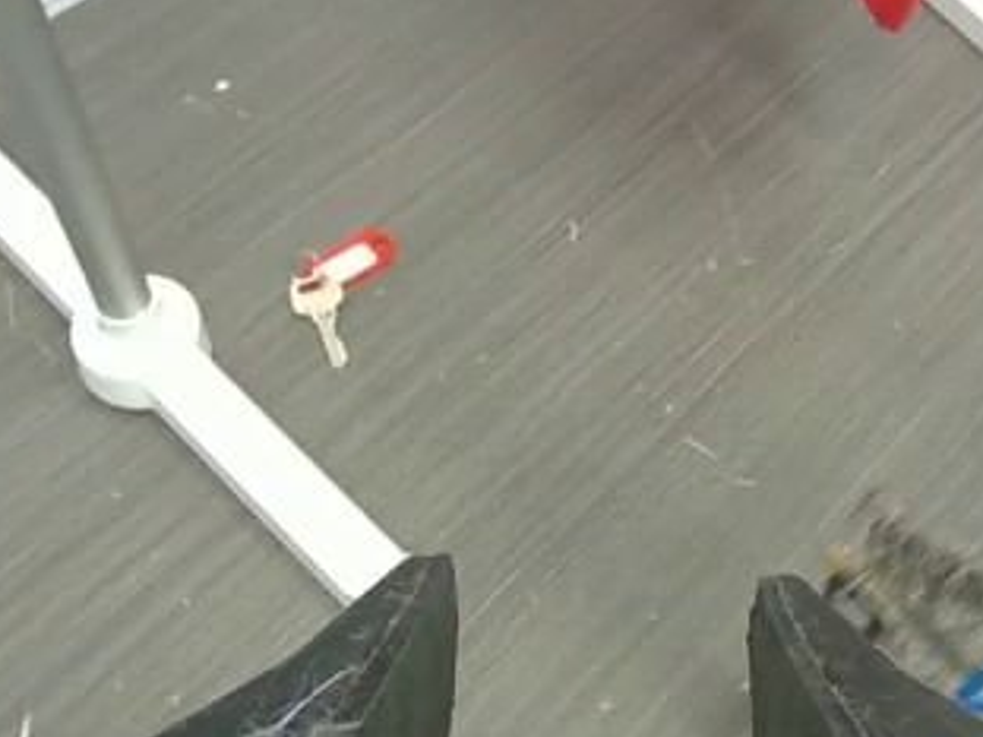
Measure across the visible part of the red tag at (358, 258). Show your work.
True size ~ 3.9 cm
Edges: (323, 277), (393, 241)
Size in pixels = sqrt((393 - 323)**2 + (277 - 241)**2) = 79 px
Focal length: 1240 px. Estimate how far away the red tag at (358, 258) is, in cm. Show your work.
Distance = focal length * true size / size in pixels = 1240 * 3.9 / 79 = 61.2 cm
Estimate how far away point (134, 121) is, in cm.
64.7
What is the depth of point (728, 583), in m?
0.541
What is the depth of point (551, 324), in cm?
60.0
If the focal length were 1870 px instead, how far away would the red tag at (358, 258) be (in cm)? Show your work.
Distance = focal length * true size / size in pixels = 1870 * 3.9 / 79 = 92.3 cm
